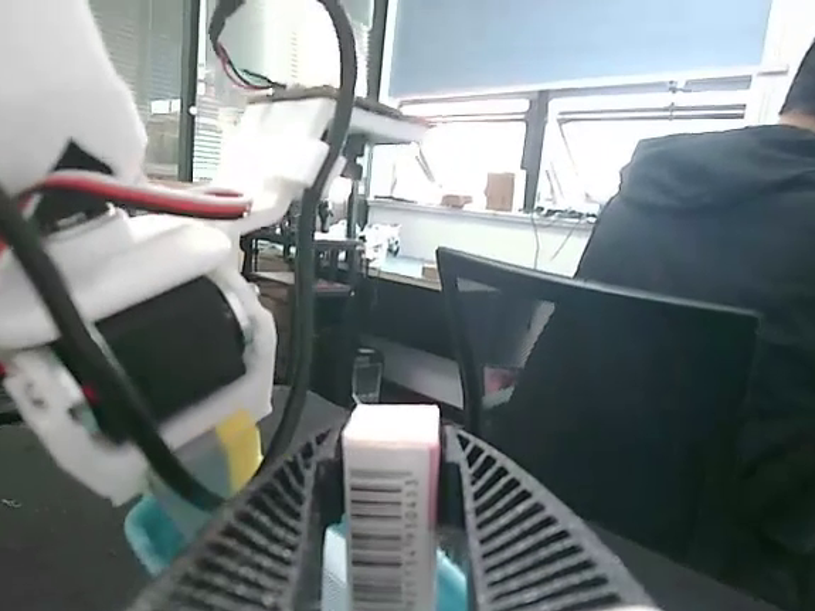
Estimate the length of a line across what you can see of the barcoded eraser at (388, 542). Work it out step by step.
Actual size ≈ 1.7 cm
Endpoints: (347, 542), (435, 542)
Size in the image = 435 - 347 = 88 px
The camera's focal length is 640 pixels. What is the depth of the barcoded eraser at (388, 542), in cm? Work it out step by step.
Depth = focal length × actual size / size in the image = 640 × 1.7 / 88 = 12.4 cm
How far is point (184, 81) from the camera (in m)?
2.962
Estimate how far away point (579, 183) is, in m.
2.461
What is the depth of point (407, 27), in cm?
284.8
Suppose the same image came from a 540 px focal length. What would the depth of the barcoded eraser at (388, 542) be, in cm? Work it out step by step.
Depth = focal length × actual size / size in the image = 540 × 1.7 / 88 = 10.4 cm
